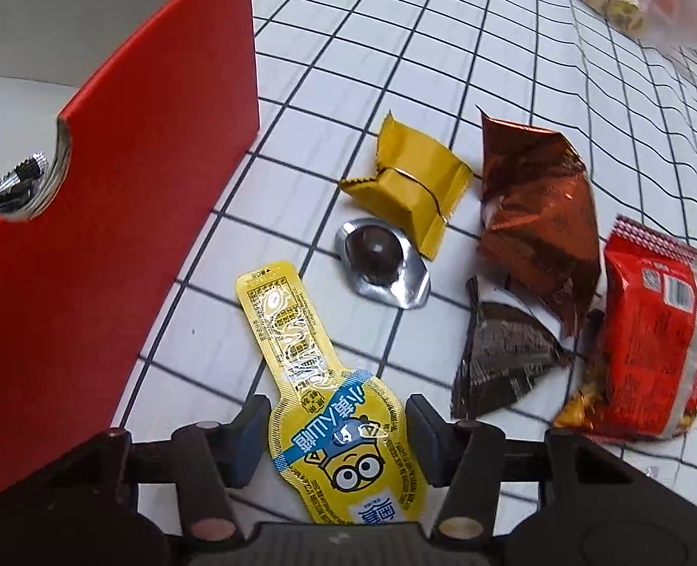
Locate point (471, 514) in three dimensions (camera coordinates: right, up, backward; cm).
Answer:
(2.1, -3.9, -6.2)

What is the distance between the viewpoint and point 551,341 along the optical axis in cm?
15.3

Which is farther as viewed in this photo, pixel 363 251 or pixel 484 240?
pixel 363 251

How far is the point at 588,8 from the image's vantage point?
0.34 meters

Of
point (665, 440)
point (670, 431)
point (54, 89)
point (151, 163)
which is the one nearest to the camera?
point (151, 163)

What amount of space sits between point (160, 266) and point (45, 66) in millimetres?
184

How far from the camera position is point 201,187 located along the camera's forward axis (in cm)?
17.1

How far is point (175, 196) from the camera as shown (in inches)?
5.96

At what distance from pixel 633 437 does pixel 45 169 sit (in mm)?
330

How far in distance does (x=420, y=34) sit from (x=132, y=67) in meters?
0.23

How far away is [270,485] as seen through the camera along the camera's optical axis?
0.15 metres

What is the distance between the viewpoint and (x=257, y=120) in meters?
0.20

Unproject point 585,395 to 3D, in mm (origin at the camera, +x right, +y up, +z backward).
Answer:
(111, -51, -171)

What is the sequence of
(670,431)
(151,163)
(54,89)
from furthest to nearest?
(54,89) → (670,431) → (151,163)

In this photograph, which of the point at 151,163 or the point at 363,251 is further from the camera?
the point at 363,251

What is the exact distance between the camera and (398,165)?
0.618 ft

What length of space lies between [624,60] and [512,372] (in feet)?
1.17

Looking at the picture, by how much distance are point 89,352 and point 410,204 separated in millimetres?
144

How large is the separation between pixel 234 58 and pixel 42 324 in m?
0.12

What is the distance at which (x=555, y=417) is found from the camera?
0.583ft

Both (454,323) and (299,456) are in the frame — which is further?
(454,323)

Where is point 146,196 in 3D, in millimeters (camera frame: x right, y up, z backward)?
(-68, 30, -129)

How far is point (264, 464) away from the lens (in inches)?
6.14
